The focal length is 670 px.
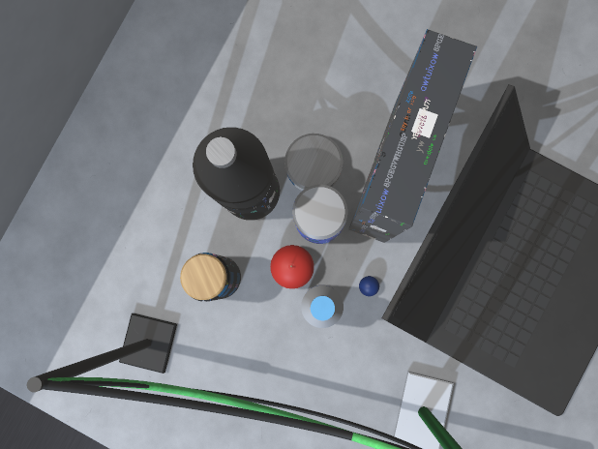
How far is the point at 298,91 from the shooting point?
1.010 meters

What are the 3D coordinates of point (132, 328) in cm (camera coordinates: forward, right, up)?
(97.2, -24.4, -15.2)

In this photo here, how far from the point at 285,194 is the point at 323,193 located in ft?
0.407

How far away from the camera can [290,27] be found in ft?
3.343

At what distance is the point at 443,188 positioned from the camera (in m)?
0.991

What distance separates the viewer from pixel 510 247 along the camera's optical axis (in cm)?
96.9

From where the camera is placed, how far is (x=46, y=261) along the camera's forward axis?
1000 millimetres

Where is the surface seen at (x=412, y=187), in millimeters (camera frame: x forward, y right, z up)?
(694, 118, 39)

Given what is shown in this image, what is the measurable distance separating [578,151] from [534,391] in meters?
0.356

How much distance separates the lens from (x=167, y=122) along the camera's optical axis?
1012 mm

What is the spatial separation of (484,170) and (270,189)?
273 mm

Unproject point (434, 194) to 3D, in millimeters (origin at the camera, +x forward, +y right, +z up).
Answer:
(991, 202, 45)

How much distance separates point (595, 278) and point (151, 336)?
25.47 inches

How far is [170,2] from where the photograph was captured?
3.372 ft

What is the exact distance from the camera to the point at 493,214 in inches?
38.18

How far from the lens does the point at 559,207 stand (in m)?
0.971
